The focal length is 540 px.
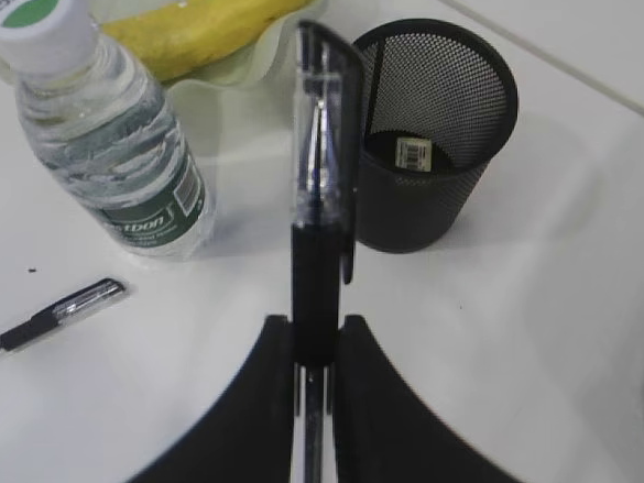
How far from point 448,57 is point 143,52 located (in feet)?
0.612

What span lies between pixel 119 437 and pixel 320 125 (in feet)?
0.817

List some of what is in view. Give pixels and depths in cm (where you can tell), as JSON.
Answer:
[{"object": "small labelled eraser", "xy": [414, 152], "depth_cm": 33.5}, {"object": "black mesh pen holder", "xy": [436, 140]}, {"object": "clear black-capped pen", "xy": [317, 195]}]

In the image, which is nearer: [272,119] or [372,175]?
[372,175]

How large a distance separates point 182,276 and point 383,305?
0.119m

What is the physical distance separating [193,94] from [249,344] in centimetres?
17.0

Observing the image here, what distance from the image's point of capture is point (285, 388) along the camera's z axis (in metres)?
0.088

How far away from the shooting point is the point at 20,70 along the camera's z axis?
0.573 feet

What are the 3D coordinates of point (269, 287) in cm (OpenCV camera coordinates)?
(-3.1, 2.7, 31.6)

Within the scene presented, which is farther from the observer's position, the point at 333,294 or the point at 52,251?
the point at 52,251

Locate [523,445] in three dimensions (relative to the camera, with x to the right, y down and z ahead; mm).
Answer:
(104, 105, 287)

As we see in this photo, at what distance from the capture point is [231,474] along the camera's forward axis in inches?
2.57

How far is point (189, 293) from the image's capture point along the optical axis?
1.035 ft

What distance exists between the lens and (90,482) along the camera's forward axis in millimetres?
281

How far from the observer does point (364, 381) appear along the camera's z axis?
89 mm

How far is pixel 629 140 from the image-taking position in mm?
349

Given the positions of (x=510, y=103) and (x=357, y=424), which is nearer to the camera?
(x=357, y=424)

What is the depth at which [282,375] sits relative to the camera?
91 mm
